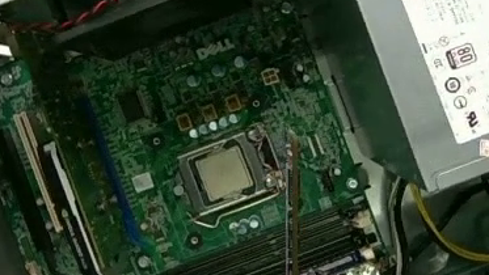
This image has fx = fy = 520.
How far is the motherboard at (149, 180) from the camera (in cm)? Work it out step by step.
Physical size ≈ 24.3 cm
Opposite edges: (9, 220), (339, 128)
Size in the image = √((339 − 9)² + (220 − 128)²) = 343 px
Depth = focal length × physical size / size in the image = 520 × 24.3 / 343 = 36.8 cm
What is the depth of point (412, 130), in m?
0.225
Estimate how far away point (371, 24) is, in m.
0.225
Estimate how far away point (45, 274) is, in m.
0.365
